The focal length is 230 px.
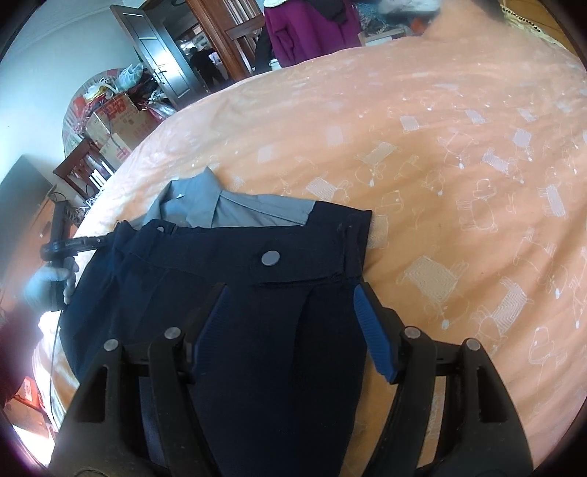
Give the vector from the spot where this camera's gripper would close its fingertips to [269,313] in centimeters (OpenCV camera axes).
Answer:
(-1.7, 1.8, 3.0)

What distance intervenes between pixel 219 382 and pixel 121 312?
176mm

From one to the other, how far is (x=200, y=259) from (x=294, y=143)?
0.699 ft

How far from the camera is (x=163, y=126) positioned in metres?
0.867

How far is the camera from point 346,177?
23.4cm

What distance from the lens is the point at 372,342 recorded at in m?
0.081

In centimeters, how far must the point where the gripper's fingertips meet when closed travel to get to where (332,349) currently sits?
4.4

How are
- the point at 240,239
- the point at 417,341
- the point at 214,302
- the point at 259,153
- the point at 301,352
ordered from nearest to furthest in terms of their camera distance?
the point at 417,341 → the point at 214,302 → the point at 301,352 → the point at 240,239 → the point at 259,153

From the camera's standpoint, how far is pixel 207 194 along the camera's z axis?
0.938 feet

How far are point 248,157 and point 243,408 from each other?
32.5cm

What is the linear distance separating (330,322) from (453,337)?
8.8cm

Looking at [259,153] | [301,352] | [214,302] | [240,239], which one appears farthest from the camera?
[259,153]

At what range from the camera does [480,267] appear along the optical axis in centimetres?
12.6

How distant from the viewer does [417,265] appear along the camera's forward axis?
15.1 cm

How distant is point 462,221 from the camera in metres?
0.153

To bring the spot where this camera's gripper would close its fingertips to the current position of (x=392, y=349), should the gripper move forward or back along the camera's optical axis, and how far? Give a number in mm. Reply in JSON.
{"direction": "back", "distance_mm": 63}

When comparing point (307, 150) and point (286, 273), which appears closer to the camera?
point (286, 273)

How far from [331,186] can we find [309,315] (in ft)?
0.457

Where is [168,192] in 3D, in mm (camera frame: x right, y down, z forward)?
(-210, -80, 345)

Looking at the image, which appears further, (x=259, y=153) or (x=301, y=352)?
(x=259, y=153)

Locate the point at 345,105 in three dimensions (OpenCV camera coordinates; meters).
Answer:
(0.099, -0.242, 0.350)

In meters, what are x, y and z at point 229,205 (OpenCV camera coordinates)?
(-0.073, -0.040, 0.263)

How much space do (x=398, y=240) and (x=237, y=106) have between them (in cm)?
62.5

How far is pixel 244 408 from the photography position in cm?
11.8

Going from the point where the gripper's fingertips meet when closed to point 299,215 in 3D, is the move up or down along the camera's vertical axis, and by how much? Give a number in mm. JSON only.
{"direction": "up", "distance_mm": 59}

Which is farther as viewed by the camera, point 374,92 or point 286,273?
point 374,92

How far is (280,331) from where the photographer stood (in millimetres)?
149
